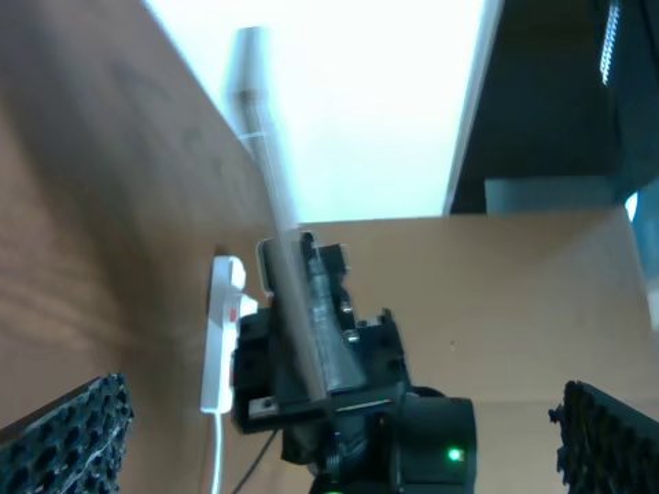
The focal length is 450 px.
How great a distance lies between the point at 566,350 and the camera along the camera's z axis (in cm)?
85.8

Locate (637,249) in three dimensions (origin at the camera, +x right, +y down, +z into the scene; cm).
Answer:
(64.3, 0.4, 88.7)

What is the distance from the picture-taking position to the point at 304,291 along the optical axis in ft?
0.70

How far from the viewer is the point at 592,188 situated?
0.96 meters

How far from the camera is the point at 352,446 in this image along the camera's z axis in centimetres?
28.7

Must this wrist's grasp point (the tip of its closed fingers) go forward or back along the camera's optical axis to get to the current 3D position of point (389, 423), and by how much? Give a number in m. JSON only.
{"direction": "forward", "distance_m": 0.196}

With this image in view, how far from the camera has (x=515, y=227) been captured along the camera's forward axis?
947 millimetres

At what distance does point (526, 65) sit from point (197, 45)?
2398 millimetres

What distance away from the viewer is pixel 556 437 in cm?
82.6

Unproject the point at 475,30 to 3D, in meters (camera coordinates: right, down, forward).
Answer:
(0.169, -0.250, 0.503)

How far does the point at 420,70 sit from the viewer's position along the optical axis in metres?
0.57

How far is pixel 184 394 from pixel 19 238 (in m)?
0.30

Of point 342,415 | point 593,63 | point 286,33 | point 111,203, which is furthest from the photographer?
point 593,63

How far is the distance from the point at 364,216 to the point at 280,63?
0.50 meters

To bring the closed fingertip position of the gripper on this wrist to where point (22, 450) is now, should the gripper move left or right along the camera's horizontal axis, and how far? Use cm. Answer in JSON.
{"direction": "left", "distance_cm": 5.1}

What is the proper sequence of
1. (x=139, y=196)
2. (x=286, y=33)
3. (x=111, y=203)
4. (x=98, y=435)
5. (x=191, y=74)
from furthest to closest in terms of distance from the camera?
(x=191, y=74) > (x=286, y=33) > (x=139, y=196) > (x=111, y=203) > (x=98, y=435)

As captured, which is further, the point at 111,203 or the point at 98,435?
the point at 111,203

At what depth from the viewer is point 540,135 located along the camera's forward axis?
230.6cm

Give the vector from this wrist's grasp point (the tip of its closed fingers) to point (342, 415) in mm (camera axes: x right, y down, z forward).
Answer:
(3, 56, 142)

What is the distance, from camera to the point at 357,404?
0.24m

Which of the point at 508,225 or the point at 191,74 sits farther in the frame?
the point at 508,225

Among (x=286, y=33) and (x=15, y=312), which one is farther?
(x=286, y=33)

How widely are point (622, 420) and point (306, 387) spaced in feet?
0.56

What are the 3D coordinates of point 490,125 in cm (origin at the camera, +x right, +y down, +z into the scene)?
(87.6, -65.8, 236.4)

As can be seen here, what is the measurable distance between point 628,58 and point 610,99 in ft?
1.53

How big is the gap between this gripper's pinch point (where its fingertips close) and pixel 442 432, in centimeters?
21.7

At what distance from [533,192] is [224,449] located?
0.81 metres
